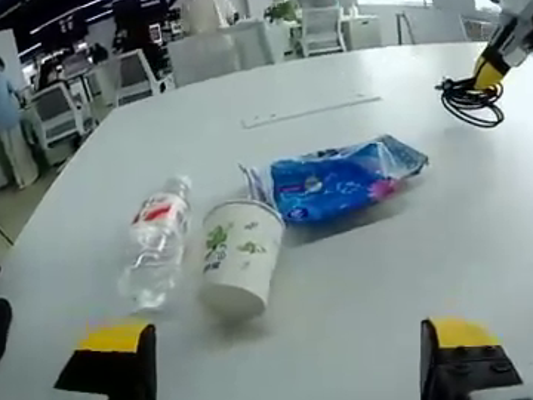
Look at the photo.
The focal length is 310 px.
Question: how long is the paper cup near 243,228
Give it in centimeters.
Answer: Approx. 8.5 cm.

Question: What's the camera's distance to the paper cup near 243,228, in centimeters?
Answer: Approx. 21.4 cm.

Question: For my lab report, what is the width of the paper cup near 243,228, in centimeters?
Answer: Approx. 4.9 cm.

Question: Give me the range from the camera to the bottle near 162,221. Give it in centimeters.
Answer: Approx. 24.9 cm.

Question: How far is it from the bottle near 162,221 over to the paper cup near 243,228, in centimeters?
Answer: Approx. 8.4 cm.

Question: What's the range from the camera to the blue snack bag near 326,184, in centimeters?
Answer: Approx. 29.3 cm.

